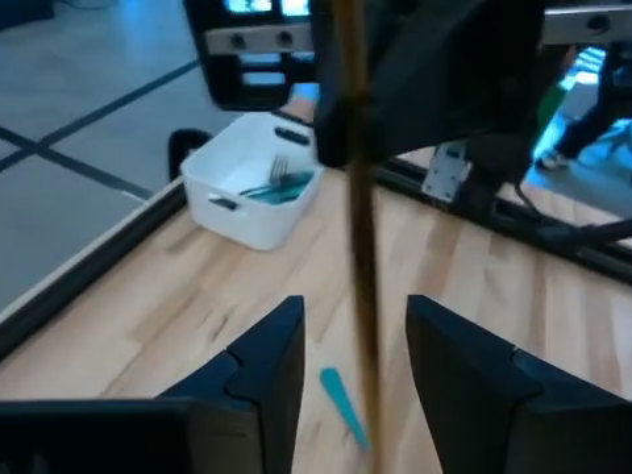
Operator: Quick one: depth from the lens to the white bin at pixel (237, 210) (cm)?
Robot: It's 52.9 cm away.
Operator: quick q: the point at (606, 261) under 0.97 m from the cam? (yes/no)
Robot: Yes.
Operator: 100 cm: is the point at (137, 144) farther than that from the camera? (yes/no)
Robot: Yes.
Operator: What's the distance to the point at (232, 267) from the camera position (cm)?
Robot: That's 51.3 cm.
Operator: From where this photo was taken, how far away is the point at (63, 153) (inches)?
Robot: Its depth is about 76.6 in.
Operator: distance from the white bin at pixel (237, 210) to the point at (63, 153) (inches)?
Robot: My estimate is 71.0 in.
